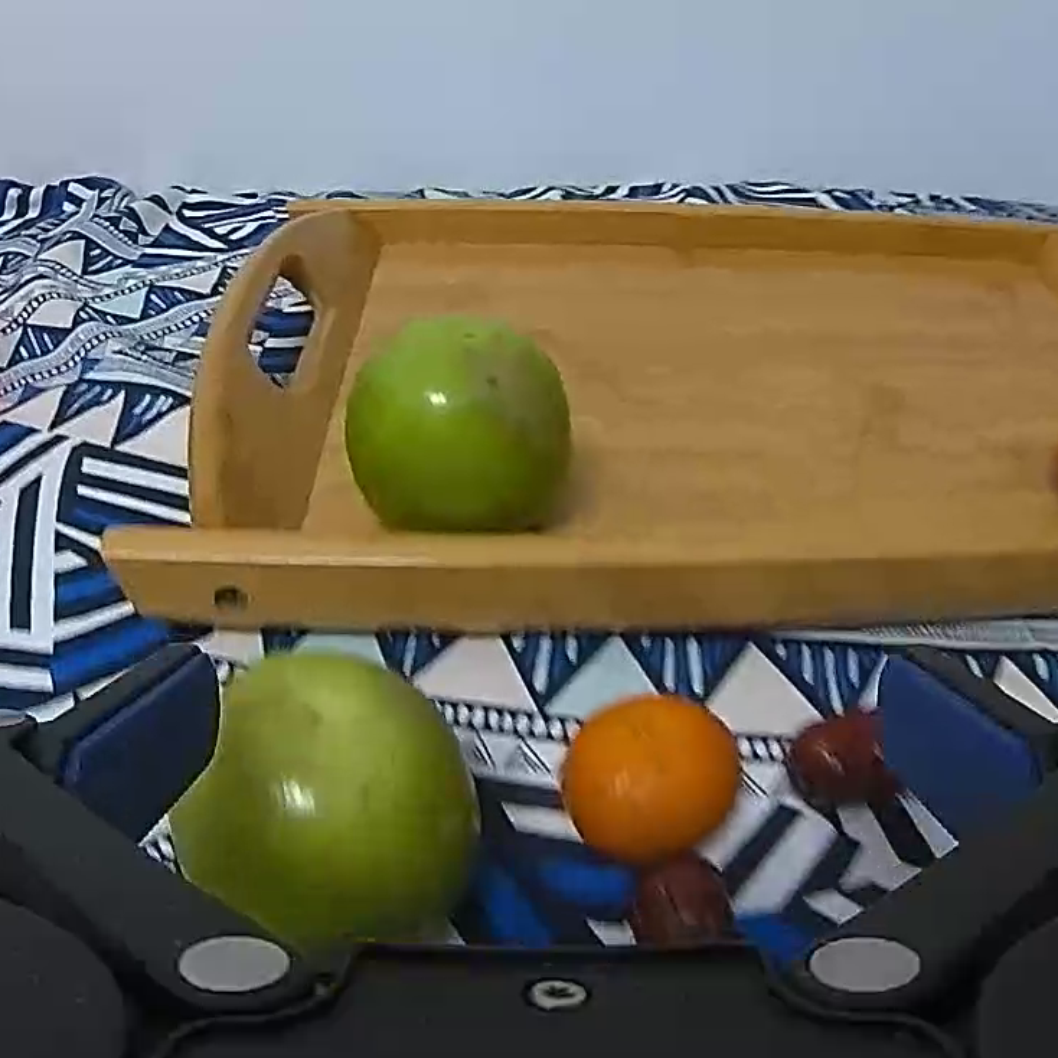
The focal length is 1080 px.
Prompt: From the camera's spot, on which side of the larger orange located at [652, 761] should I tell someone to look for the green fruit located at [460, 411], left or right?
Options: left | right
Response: left

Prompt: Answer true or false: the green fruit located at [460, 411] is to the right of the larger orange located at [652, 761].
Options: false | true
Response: false

